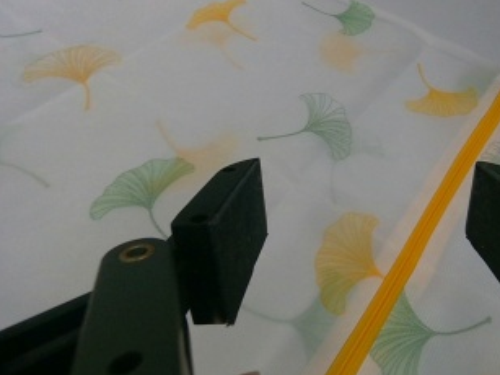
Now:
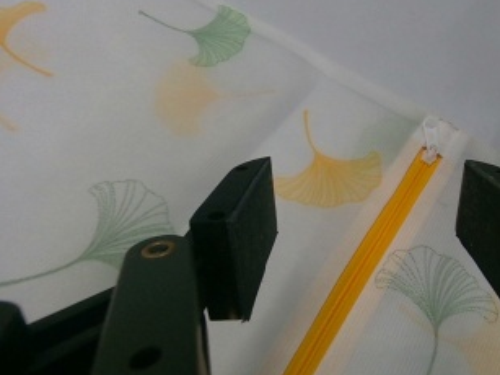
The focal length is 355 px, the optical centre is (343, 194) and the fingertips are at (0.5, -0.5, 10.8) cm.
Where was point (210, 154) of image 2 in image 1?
[362, 85]
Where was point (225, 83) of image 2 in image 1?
[364, 46]
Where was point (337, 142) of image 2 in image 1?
[444, 82]
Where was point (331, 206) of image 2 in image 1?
[446, 116]
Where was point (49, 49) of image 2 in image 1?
[253, 24]
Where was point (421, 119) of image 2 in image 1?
out of view
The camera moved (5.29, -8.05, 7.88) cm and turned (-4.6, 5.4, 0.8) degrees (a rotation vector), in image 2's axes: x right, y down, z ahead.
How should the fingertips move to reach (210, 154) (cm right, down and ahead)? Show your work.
In image 1: (362, 85)
Lens distortion: small
Without the rotation = (362, 85) rotated by (4.6, -5.4, -0.8) degrees = (327, 53)
Shift in x = 327 - 210 = 117 px
Pixels from centre = 327 - 343 = -16 px
Depth = (focal length * move right - pixels from centre * move ahead) / shift = (355 * 5.29 - (-16) * 7.88) / 117 = (1877.95 - (-126.08)) / 117 = 2004.03 / 117 = 17.1 cm
Right of the camera = (x - centre x) * depth / focal length = (210 - 343) * 17.1 / 355 = -6.4 cm
Down from the camera = (y - centre y) * depth / focal length = (154 - 194) * 17.1 / 355 = -1.9 cm
From the fingertips = (right, down, depth) - fingertips = (-6.4, -1.9, 17.1) - (0.5, -0.5, 10.8) = (-6.9, -1.4, 6.3) cm
Between the fingers? no
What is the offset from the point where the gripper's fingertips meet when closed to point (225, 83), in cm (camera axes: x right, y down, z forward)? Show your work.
In image 1: (364, 46)
Lens distortion: small
Without the rotation = (364, 46) rotated by (4.6, -5.4, -0.8) degrees = (328, 11)
Shift in x = 328 - 225 = 103 px
Pixels from centre = 328 - 343 = -15 px
Depth = (focal length * move right - pixels from centre * move ahead) / shift = (355 * 5.29 - (-15) * 7.88) / 103 = (1877.95 - (-118.2)) / 103 = 1996.15 / 103 = 19.4 cm
Right of the camera = (x - centre x) * depth / focal length = (225 - 343) * 19.4 / 355 = -6.4 cm
Down from the camera = (y - centre y) * depth / focal length = (83 - 194) * 19.4 / 355 = -6.1 cm
From the fingertips = (right, down, depth) - fingertips = (-6.4, -6.1, 19.4) - (0.5, -0.5, 10.8) = (-6.9, -5.6, 8.6) cm
Between the fingers? no
